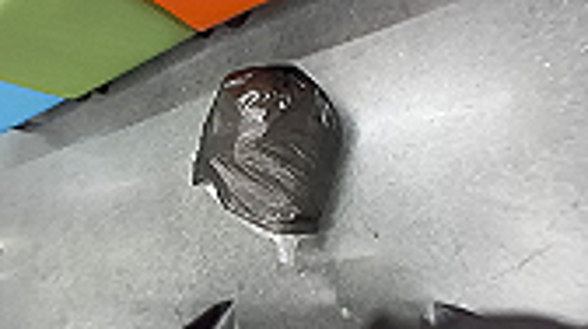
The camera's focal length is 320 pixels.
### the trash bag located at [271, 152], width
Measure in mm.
It's about 272 millimeters across.

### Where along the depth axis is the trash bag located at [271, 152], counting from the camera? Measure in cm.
About 58.4 centimeters.

